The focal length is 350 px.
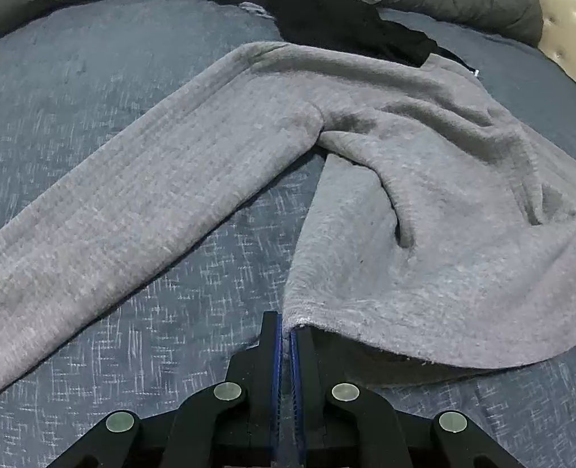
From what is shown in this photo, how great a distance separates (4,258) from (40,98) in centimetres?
28.8

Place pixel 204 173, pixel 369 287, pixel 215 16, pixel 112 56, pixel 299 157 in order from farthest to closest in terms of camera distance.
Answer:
pixel 215 16
pixel 112 56
pixel 299 157
pixel 204 173
pixel 369 287

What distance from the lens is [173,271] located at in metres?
0.277

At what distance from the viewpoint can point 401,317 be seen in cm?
23.4

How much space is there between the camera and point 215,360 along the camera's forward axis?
0.241 m

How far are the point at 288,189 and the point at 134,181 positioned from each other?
0.497ft

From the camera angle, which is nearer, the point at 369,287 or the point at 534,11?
the point at 369,287

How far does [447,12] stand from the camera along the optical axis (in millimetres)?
824

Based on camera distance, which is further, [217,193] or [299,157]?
[299,157]

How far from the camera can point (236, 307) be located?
0.271 m

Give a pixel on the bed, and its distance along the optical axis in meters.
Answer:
(0, 127), 0.331 meters

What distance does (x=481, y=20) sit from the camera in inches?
33.04

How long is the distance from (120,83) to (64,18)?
38.0 centimetres

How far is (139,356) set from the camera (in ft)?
0.750

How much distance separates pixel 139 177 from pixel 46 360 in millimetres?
187

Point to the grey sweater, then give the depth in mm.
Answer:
(395, 161), 355 mm

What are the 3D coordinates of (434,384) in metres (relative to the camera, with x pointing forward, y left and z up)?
(0.249, -0.120, -0.123)

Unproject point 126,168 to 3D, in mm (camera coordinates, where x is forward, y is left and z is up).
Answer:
(311, 158, 64)

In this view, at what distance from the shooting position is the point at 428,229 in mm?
321
